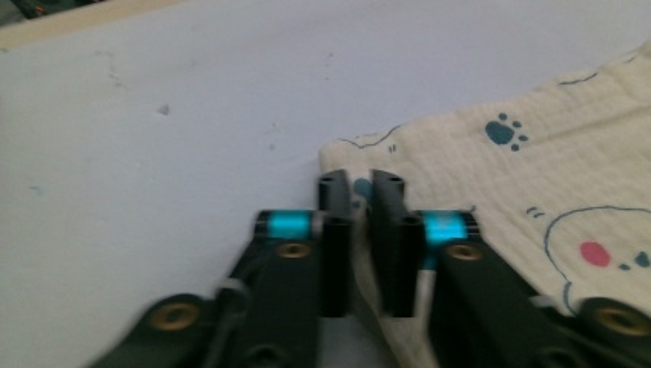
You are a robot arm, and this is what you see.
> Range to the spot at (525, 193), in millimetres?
Around 103mm.
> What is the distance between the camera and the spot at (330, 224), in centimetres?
The camera is 7.4cm from the spot at (330, 224).
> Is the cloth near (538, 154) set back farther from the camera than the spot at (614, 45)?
No
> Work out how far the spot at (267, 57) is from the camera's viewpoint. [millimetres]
I'd say 174mm.
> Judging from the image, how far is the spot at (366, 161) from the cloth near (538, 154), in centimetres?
6.9cm or so.
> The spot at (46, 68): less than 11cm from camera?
No
